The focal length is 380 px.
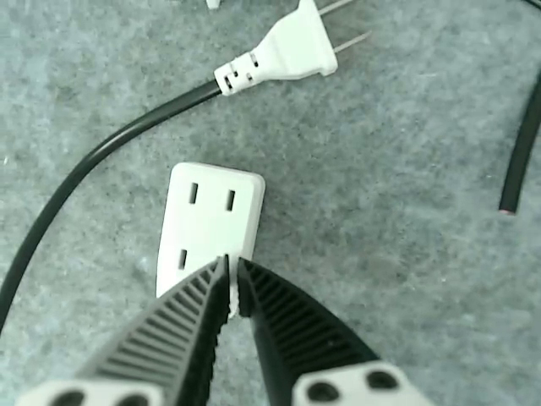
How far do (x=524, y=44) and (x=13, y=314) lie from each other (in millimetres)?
213

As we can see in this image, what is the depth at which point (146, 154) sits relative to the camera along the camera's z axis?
0.468 ft

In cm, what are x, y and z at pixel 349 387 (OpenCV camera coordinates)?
(1.5, 3.4, 7.0)

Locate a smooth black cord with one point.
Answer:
[94,161]

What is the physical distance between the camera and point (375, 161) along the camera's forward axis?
135 mm

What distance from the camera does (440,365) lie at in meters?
0.137

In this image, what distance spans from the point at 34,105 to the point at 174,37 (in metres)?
0.060

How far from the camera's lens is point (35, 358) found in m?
0.152

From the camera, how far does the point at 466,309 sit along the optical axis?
13.5 centimetres

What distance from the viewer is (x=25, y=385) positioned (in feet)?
0.504

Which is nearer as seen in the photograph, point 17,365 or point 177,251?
point 177,251

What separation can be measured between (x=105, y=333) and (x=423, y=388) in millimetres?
121

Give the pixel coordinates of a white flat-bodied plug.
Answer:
(286, 52)

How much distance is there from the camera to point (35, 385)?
0.503ft

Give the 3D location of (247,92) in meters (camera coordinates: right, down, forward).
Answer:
(-0.008, -0.040, 0.138)

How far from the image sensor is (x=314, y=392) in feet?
0.233

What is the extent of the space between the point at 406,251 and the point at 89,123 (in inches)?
4.94

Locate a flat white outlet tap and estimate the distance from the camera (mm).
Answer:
[206, 221], 122 mm

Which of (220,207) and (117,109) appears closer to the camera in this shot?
(220,207)
